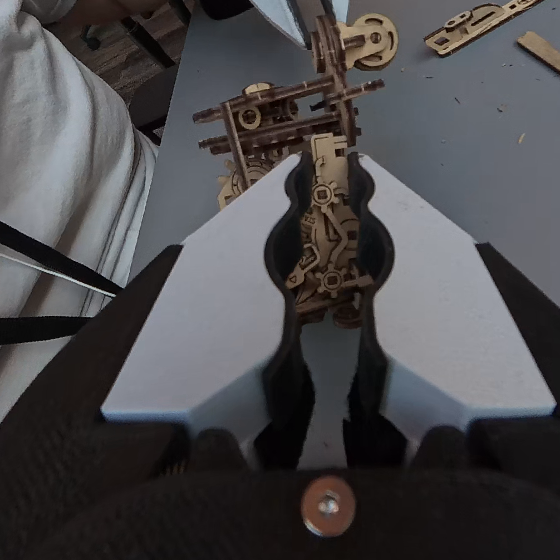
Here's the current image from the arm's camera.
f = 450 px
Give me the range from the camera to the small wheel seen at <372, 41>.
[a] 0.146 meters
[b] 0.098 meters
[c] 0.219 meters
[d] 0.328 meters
a
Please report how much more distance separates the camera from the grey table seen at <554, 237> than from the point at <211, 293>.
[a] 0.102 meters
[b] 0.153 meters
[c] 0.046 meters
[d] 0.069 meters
d
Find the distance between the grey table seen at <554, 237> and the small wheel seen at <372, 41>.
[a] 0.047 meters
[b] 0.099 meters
b
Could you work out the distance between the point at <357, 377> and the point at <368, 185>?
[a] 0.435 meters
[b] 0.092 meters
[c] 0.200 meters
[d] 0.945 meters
b
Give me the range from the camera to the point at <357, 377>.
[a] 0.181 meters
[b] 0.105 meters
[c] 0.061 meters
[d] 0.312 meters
a
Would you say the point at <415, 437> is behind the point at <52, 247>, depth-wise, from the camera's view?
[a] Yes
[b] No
b
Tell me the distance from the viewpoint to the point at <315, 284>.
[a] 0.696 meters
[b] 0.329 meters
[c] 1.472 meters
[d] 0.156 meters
d
